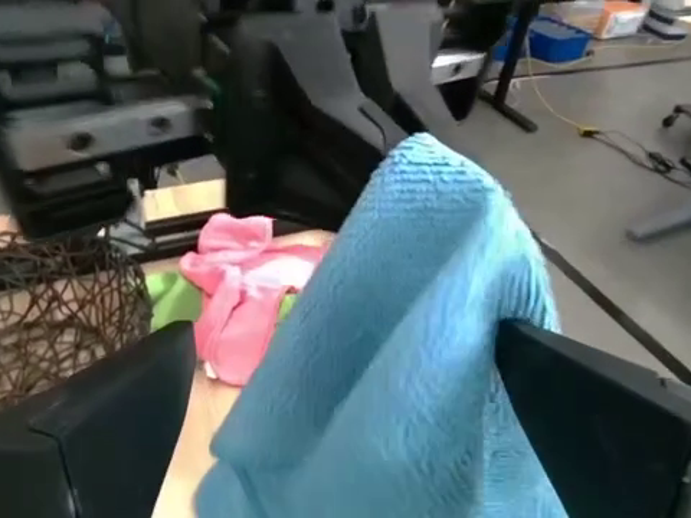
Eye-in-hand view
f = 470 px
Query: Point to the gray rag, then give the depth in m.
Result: I'd need a view that shows the gray rag, and this one doesn't.
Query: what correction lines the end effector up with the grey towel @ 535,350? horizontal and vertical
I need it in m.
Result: No grey towel in view, so I can't say.
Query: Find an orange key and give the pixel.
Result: I can't find the orange key in this picture.
